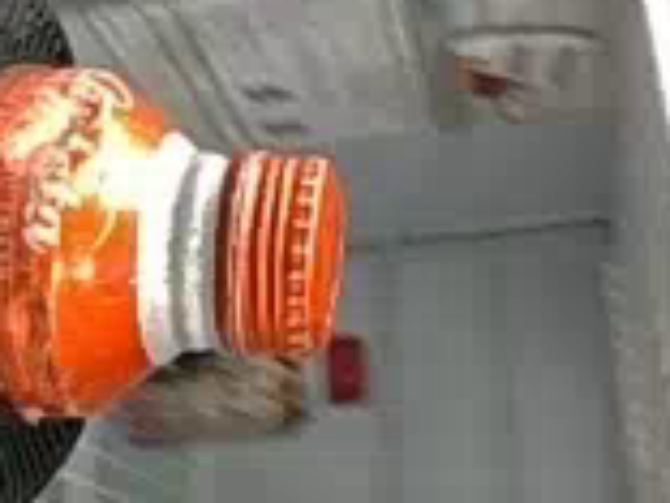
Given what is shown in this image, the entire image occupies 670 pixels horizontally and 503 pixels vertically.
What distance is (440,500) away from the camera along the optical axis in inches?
22.99

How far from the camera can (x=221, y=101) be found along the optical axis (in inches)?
19.15

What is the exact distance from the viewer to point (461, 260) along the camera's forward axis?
0.641 metres

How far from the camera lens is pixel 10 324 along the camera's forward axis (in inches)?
5.51

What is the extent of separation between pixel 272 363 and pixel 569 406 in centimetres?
21.3

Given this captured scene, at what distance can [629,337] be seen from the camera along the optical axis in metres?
0.563

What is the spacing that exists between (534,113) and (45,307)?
393mm

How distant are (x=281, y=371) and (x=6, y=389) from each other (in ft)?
1.070

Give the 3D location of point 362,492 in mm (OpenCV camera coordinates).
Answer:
(18, 153, 597)

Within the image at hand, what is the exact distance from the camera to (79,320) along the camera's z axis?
141 millimetres

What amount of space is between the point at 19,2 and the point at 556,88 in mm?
344

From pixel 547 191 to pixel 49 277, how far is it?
0.474 m

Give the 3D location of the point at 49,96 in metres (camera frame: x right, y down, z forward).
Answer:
(-0.045, -0.025, 0.150)

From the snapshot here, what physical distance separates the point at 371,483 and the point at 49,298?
1.594 ft

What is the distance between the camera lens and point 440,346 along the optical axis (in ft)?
2.048

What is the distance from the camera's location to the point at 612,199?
22.83 inches

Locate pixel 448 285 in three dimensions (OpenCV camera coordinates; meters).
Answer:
(0.078, 0.023, 0.638)

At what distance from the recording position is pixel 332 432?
0.619m
